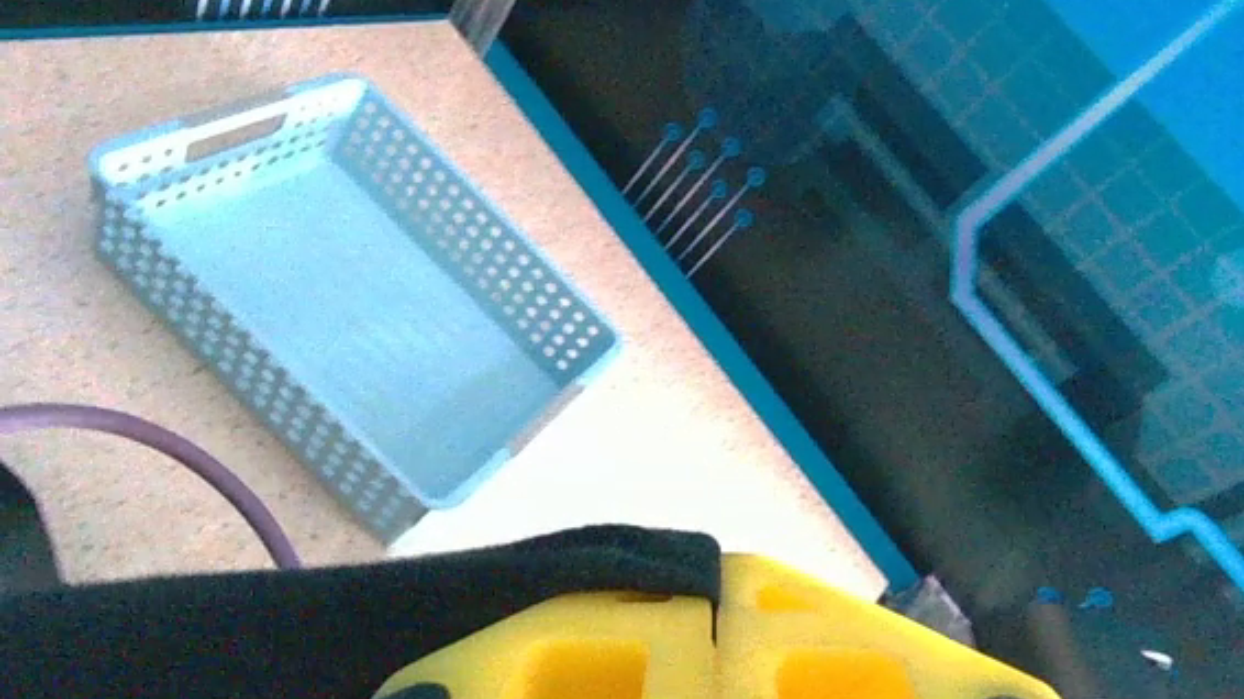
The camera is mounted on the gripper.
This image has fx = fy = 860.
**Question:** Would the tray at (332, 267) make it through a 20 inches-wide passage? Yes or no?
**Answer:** Yes

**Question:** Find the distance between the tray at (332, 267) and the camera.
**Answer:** 62.1 centimetres

